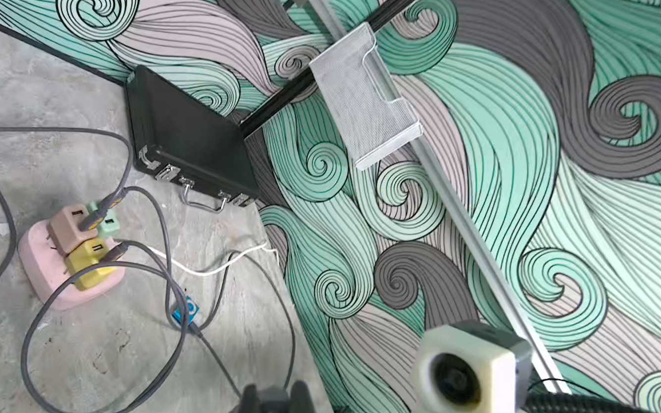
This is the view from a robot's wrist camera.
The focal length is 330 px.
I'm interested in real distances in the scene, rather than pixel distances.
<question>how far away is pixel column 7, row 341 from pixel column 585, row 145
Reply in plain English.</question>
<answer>A string stretched from pixel column 585, row 145 to pixel column 7, row 341 would measure 89.8 centimetres.</answer>
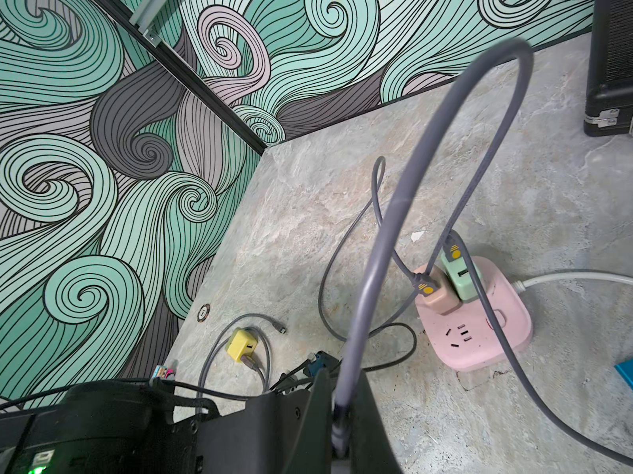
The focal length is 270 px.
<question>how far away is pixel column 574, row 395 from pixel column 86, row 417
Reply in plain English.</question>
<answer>A string stretched from pixel column 86, row 417 to pixel column 574, row 395 would measure 34.5 centimetres.</answer>
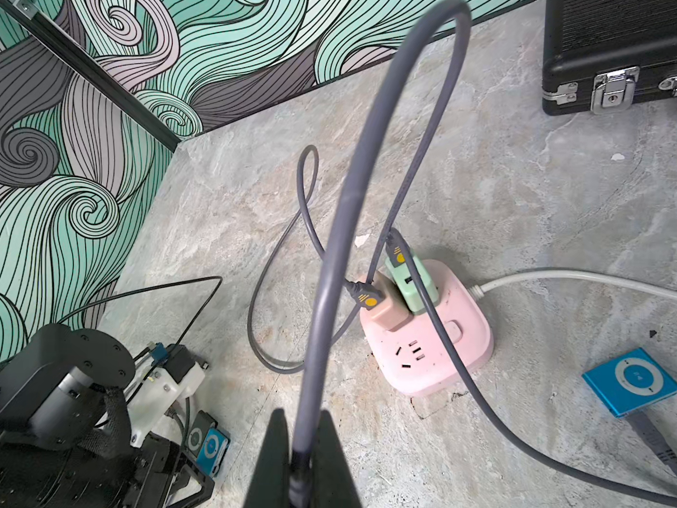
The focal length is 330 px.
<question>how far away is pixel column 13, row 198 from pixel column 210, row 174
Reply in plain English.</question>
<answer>A string stretched from pixel column 210, row 174 to pixel column 13, row 198 would measure 35.1 centimetres.</answer>
